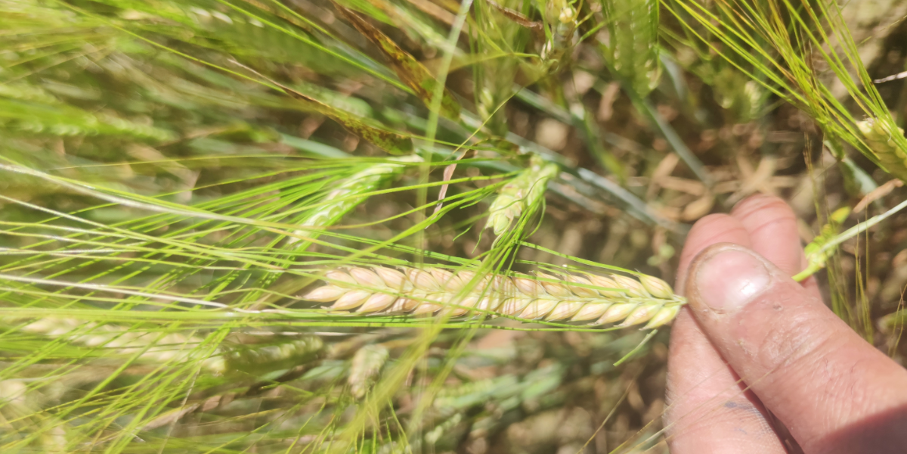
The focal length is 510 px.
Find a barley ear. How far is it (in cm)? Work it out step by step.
Location: (520, 195)
Edge pixels: (489, 228), (549, 163)
Span in the image = sqrt((549 - 489)^2 + (228 - 163)^2) = 88 px
Real span: about 2.3 cm
Distance from the camera = focal length * real span / span in the image = 510 * 2.3 / 88 = 13.3 cm
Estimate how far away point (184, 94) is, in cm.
15.3
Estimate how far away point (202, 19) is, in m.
0.123
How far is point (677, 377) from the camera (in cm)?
16.5
